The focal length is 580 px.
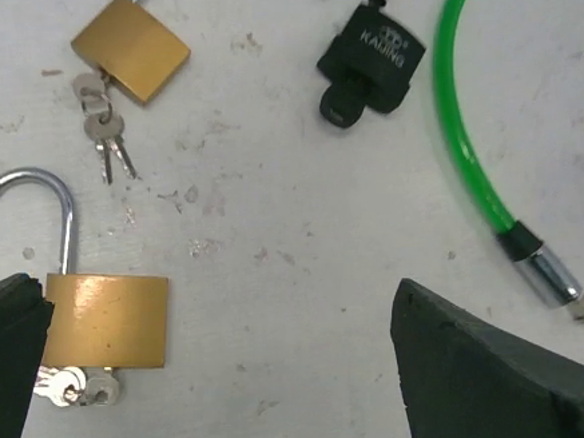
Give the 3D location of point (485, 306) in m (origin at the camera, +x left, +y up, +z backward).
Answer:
(-0.122, -0.056, -0.382)

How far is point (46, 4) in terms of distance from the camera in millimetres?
342

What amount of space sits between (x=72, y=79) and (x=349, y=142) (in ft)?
0.578

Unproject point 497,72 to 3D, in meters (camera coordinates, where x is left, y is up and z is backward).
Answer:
(-0.140, 0.100, -0.412)

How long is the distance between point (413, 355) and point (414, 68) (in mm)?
275

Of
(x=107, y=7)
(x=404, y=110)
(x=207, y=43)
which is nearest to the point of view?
(x=107, y=7)

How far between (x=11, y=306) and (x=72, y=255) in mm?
213

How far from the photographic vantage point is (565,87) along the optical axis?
0.424 meters

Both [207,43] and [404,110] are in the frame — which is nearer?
[207,43]

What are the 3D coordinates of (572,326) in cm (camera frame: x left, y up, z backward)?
(-18.2, -7.0, -39.5)

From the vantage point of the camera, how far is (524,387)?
8.2cm

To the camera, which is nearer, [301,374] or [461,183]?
[301,374]

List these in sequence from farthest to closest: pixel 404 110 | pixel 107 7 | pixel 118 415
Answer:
1. pixel 404 110
2. pixel 107 7
3. pixel 118 415

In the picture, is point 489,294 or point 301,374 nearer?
point 301,374

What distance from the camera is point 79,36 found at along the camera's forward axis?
33.0 cm

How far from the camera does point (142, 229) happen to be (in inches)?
13.19

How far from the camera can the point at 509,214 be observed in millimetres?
380

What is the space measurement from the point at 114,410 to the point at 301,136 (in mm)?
199

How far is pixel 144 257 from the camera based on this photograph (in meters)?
0.333

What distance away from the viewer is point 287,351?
0.345 metres

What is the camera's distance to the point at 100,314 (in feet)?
1.020

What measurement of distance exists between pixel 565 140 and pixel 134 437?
1.122 ft

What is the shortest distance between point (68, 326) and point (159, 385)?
2.43 inches
